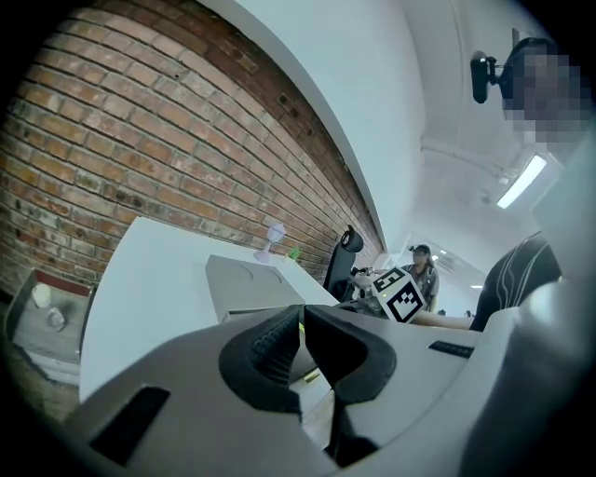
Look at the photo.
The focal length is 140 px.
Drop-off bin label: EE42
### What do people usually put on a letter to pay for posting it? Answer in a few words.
A postage stamp

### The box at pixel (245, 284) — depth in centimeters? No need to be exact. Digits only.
31

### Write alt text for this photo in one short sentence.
A fisheye view past a gripper shows a white table beside a brick wall, with people nearby.

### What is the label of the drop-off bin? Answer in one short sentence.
The drop-off bin is labelled EE42.

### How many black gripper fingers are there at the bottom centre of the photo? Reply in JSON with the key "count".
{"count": 2}

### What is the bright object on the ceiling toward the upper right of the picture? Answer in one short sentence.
It is a long, glowing ceiling light.

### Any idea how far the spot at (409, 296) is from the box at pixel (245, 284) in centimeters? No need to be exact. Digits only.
32

